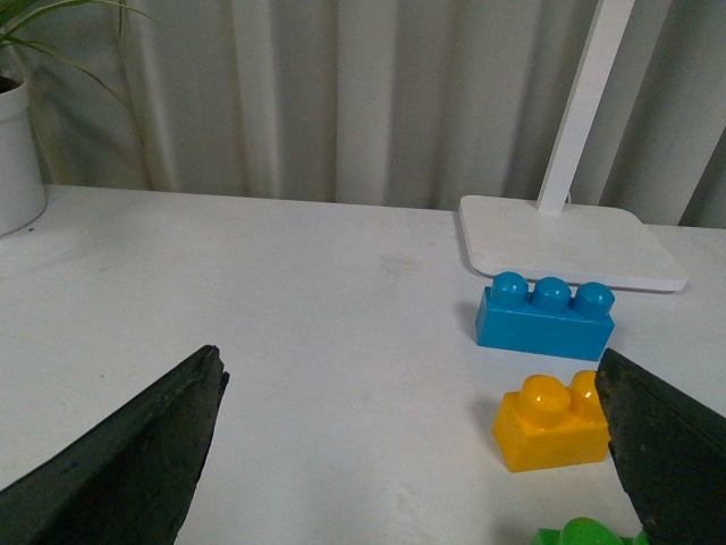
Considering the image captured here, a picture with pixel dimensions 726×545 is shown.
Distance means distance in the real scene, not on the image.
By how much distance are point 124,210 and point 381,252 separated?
0.315m

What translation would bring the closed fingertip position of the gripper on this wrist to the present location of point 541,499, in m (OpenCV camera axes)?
(0.094, 0.109, 0.159)

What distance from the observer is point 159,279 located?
42.6 centimetres

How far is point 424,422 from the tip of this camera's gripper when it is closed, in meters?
0.219

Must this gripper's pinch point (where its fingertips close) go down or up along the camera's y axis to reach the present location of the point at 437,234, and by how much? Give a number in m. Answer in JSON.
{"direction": "up", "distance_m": 0.071}

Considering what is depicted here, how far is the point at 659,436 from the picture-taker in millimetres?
81

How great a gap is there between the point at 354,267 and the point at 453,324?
4.79 inches

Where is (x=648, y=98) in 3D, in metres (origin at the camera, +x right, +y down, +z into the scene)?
(0.364, -0.230, 0.572)

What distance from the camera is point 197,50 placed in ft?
1.843

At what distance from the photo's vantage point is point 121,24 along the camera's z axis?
0.526 meters

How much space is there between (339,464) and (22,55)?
0.627 meters

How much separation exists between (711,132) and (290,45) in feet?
1.687

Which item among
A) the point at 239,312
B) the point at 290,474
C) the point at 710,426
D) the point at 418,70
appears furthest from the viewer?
the point at 418,70

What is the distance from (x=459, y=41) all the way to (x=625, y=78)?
198 millimetres

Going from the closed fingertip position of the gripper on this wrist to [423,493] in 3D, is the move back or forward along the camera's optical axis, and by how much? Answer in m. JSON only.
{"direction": "forward", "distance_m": 0.159}

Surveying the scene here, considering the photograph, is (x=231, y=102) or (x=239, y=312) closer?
(x=239, y=312)

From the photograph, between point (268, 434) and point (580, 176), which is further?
point (580, 176)

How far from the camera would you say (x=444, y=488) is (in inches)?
10.39

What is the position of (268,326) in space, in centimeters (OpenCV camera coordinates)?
(-7.9, 3.9, 37.9)

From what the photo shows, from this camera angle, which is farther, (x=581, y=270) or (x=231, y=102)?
(x=231, y=102)

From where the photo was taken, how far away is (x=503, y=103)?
21.99 inches

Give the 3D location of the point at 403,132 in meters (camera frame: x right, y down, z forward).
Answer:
(0.054, -0.194, 0.598)

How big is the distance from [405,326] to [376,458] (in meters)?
0.132

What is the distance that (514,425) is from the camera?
10.49 inches

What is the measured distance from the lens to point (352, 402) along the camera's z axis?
315 millimetres

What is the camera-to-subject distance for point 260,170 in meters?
0.622

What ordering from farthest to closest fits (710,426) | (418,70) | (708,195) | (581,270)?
(708,195), (418,70), (581,270), (710,426)
